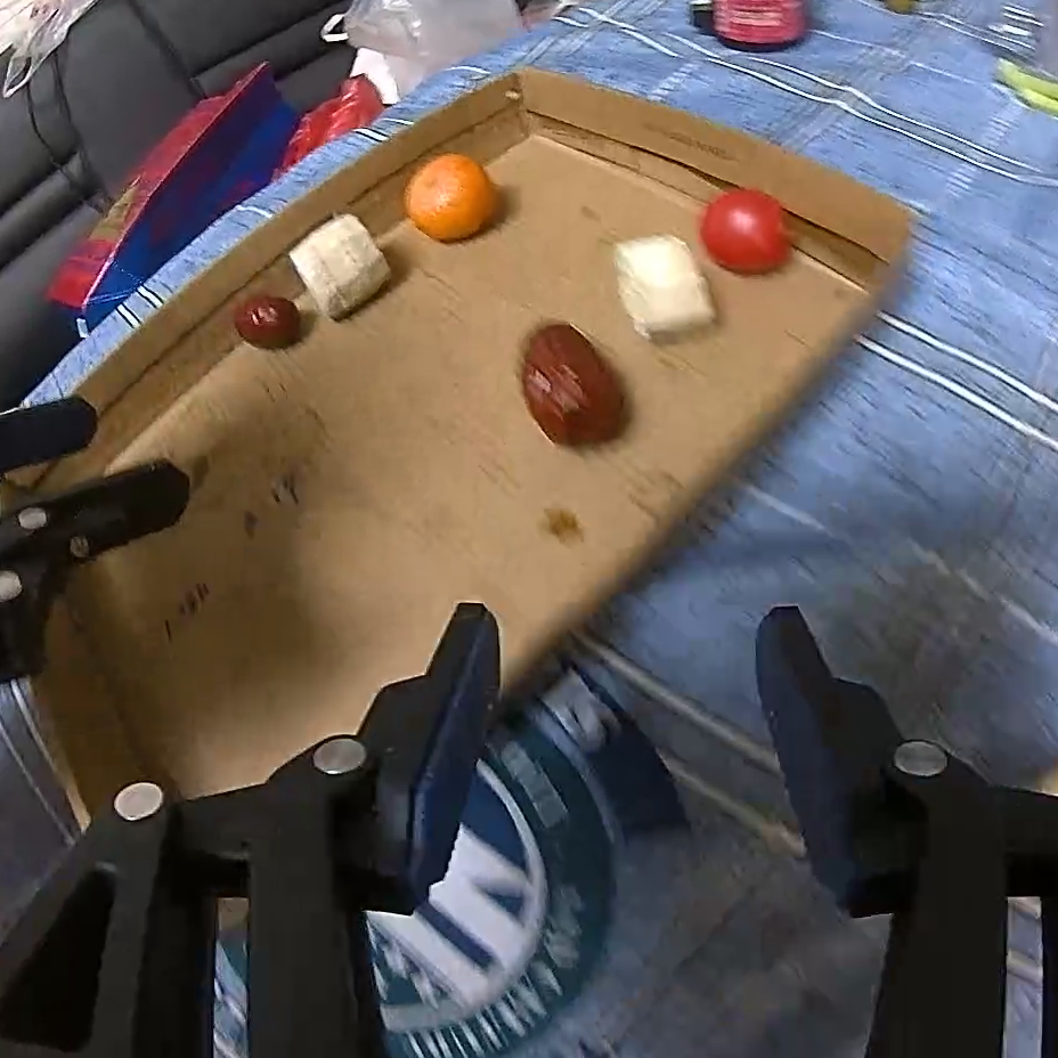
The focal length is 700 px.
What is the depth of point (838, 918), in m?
0.13
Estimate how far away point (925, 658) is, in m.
0.17
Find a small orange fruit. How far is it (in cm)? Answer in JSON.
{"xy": [453, 190], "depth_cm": 25.7}
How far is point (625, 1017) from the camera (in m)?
0.12
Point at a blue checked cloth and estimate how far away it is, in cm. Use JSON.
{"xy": [1035, 515], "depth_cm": 18.3}
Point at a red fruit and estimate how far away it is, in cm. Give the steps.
Position in the image: (745, 221)
Edge pixels: (735, 189), (753, 273)
Span in the image = √((753 - 735)² + (273 - 189)²) = 86 px
Physical span ≈ 3.0 cm
Distance from the camera = focal length · physical span / span in the image = 700 · 3.0 / 86 = 24.4 cm
